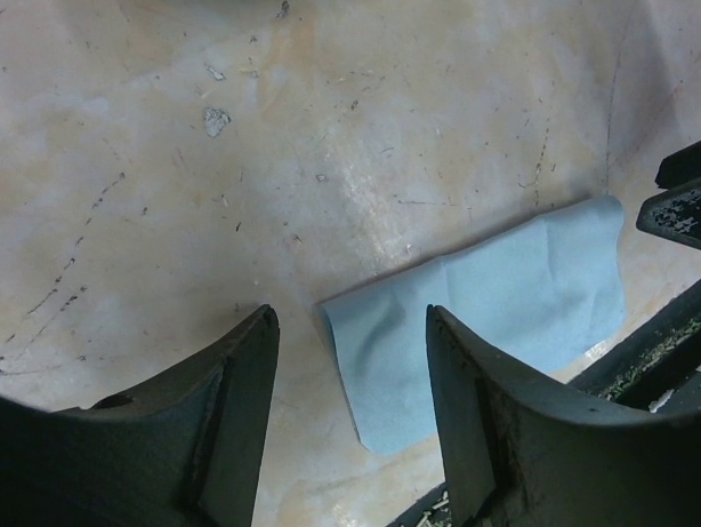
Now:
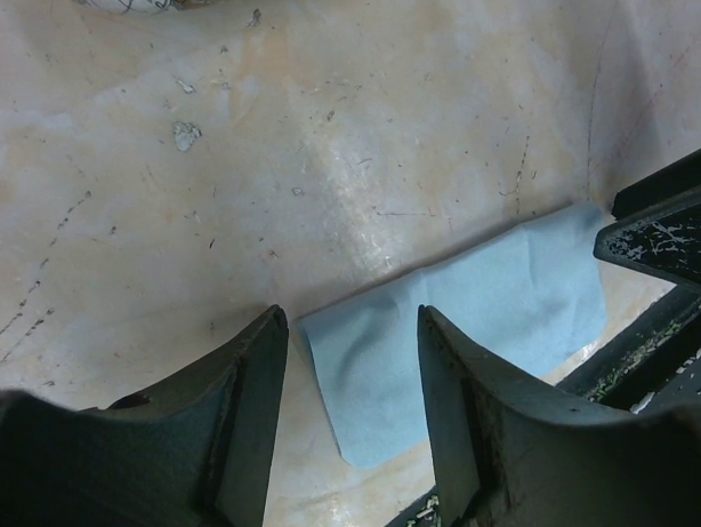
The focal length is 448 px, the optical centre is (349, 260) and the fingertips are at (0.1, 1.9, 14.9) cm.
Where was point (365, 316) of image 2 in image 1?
[385, 302]
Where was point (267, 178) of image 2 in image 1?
[292, 165]
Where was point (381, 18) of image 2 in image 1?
[405, 11]
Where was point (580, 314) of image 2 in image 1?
[598, 308]
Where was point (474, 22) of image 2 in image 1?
[495, 16]
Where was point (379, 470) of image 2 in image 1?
[397, 457]
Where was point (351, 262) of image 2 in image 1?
[372, 249]
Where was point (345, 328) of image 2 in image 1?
[365, 314]
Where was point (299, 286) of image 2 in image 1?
[322, 271]
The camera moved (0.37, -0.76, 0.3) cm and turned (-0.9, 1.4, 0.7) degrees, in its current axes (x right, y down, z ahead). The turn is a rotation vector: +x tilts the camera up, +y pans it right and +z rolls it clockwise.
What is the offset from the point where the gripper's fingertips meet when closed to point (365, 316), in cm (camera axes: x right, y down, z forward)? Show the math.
Same point in image 1: (385, 302)
Lens distortion: small
Without the rotation = (385, 302) rotated by (0.9, -1.4, -0.7) degrees = (374, 294)
Parallax in y = 294 - 316 = -22 px
Pixels from centre = 294 - 260 = 34 px
Depth = (focal length * move down - pixels from centre * move ahead) / parallax = (448 * (-0.76) - 34 * 0.3) / (-22) = (-340.48 - 10.2) / (-22) = -350.68 / (-22) = 15.9 cm
Right of the camera = (x - centre x) * depth / focal length = (365 - 349) * 15.9 / 448 = 0.6 cm
Down from the camera = (y - centre y) * depth / focal length = (316 - 260) * 15.9 / 448 = 2.0 cm
Offset = (right, down, depth) - fingertips = (0.6, 2.0, 15.9) - (0.1, 1.9, 14.9) = (0.5, 0.1, 1.0) cm
If I closed now, would that point be between the fingertips? maybe
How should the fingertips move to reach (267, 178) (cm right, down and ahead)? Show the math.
Same point in image 1: (292, 165)
Lens distortion: small
Without the rotation = (292, 165) rotated by (0.9, -1.4, -0.7) degrees = (279, 158)
Parallax in y = 158 - 178 = -20 px
Pixels from centre = 158 - 260 = -102 px
Depth = (focal length * move down - pixels from centre * move ahead) / parallax = (448 * (-0.76) - (-102) * 0.3) / (-20) = (-340.48 - (-30.6)) / (-20) = -309.88 / (-20) = 15.5 cm
Right of the camera = (x - centre x) * depth / focal length = (267 - 349) * 15.5 / 448 = -2.8 cm
Down from the camera = (y - centre y) * depth / focal length = (178 - 260) * 15.5 / 448 = -2.8 cm
Offset = (right, down, depth) - fingertips = (-2.8, -2.8, 15.5) - (0.1, 1.9, 14.9) = (-2.9, -4.7, 0.6) cm
If I closed now, would that point be between the fingertips? no
